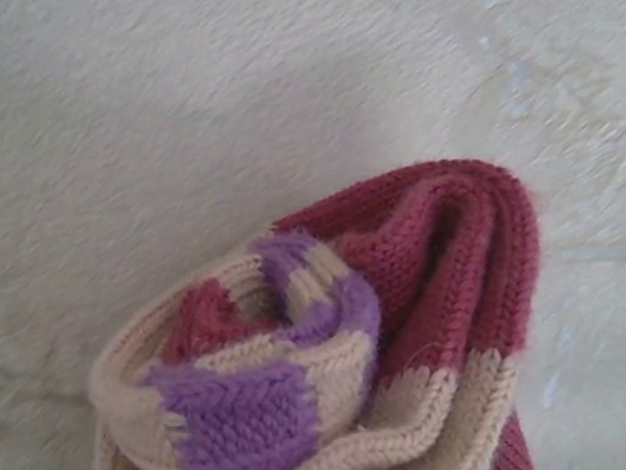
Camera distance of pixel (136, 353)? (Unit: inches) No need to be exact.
3 in.
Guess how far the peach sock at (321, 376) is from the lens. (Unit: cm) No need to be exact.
7 cm.
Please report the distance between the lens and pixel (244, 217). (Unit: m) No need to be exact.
0.11 m.
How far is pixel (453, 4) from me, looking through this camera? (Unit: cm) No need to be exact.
12 cm.
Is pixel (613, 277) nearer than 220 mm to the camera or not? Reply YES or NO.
YES.
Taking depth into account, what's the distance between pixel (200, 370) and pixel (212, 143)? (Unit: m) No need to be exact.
0.05 m.
